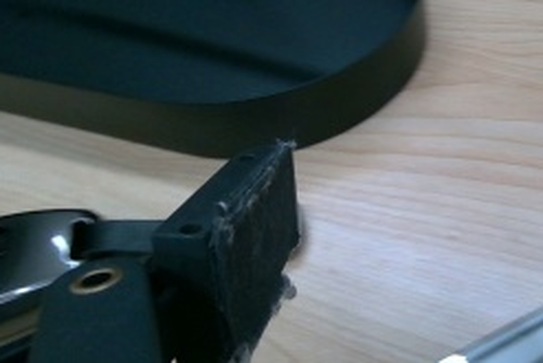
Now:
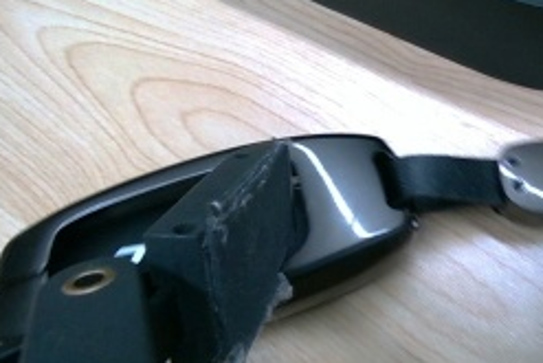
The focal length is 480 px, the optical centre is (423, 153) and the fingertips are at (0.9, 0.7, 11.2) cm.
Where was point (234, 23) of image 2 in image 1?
[2, 157]
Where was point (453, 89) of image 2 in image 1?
[170, 172]
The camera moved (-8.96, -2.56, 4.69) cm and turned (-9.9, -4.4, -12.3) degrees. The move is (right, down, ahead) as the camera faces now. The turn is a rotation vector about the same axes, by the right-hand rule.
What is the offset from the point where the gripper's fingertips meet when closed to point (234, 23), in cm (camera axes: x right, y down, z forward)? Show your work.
Same point in image 1: (2, 157)
Lens distortion: small
Corrected for the turn = (2, 157) rotated by (9.9, 4.4, 12.3) degrees = (69, -7)
Shift in x = 69 - 234 = -165 px
Pixels from centre = 69 - 423 = -354 px
Depth = (focal length · move right - pixels from centre · move ahead) / shift = (480 · (-8.96) - (-354) · 4.69) / (-165) = (-4300.8 - (-1660.26)) / (-165) = -2640.54 / (-165) = 16.0 cm
Right of the camera = (x - centre x) · depth / focal length = (234 - 423) · 16.0 / 480 = -6.3 cm
Down from the camera = (y - centre y) · depth / focal length = (23 - 153) · 16.0 / 480 = -4.3 cm
From the fingertips = (right, down, depth) - fingertips = (-6.3, -4.3, 16.0) - (0.9, 0.7, 11.2) = (-7.2, -5.0, 4.8) cm
If I closed now, would that point be between the fingertips? no
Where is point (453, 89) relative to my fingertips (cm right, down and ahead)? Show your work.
Same point in image 1: (170, 172)
Lens distortion: small
Corrected for the turn = (170, 172) rotated by (9.9, 4.4, 12.3) degrees = (222, 40)
Shift in x = 222 - 453 = -231 px
Pixels from centre = 222 - 423 = -201 px
Depth = (focal length · move right - pixels from centre · move ahead) / shift = (480 · (-8.96) - (-201) · 4.69) / (-231) = (-4300.8 - (-942.69)) / (-231) = -3358.11 / (-231) = 14.5 cm
Right of the camera = (x - centre x) · depth / focal length = (453 - 423) · 14.5 / 480 = 0.9 cm
Down from the camera = (y - centre y) · depth / focal length = (89 - 153) · 14.5 / 480 = -1.9 cm
From the fingertips = (right, down, depth) - fingertips = (0.9, -1.9, 14.5) - (0.9, 0.7, 11.2) = (0.0, -2.6, 3.3) cm
If I closed now, would that point be between the fingertips? no
